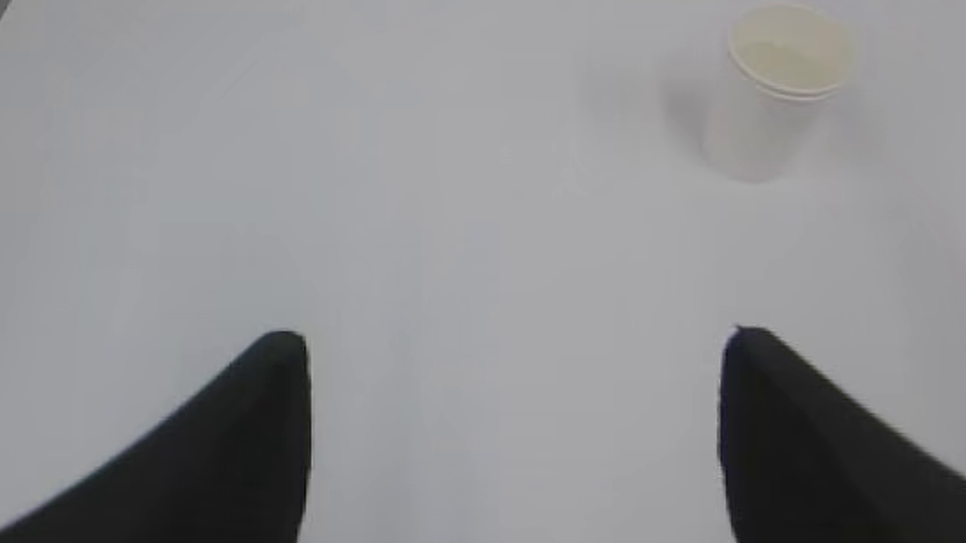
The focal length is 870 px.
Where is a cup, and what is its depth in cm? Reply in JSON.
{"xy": [787, 64], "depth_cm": 50.0}
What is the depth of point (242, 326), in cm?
42.7
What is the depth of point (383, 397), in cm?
40.8
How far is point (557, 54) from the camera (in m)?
0.580
